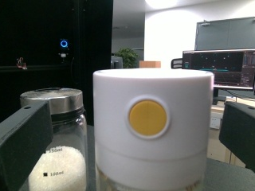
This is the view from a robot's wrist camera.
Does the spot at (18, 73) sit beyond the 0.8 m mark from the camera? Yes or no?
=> yes
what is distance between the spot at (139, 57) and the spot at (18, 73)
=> Roughly 3.86 m in a straight line.
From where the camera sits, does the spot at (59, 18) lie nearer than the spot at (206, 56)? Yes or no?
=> yes
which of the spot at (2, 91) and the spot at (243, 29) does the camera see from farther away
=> Farther: the spot at (243, 29)
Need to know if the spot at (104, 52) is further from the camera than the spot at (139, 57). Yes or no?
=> no
